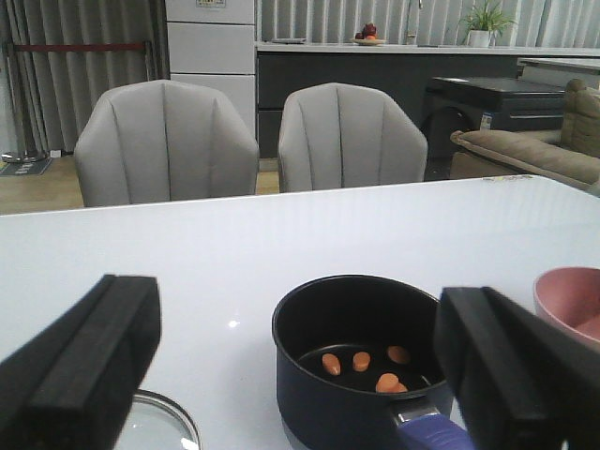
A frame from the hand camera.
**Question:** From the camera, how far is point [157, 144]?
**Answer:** about 125.2 cm

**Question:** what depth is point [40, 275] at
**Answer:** about 62.8 cm

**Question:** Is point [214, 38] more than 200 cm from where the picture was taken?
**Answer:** yes

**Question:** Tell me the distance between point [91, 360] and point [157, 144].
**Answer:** about 124.2 cm

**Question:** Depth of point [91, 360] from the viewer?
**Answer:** about 7.6 cm

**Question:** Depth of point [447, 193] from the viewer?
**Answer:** about 97.8 cm

